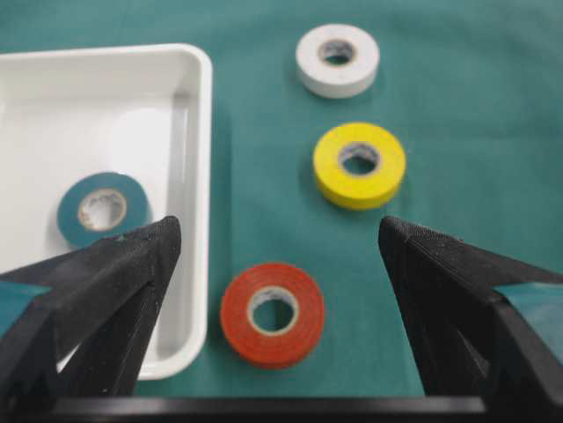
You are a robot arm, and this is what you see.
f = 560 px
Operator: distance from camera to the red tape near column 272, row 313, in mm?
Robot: 413mm.
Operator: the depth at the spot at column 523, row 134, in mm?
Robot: 488mm.
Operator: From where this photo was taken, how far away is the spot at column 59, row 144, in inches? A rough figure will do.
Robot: 20in.
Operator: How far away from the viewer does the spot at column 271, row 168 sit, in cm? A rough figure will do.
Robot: 48cm.
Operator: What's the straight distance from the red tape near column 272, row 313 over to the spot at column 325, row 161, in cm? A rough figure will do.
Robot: 13cm.
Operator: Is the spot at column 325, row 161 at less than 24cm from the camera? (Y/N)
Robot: N.
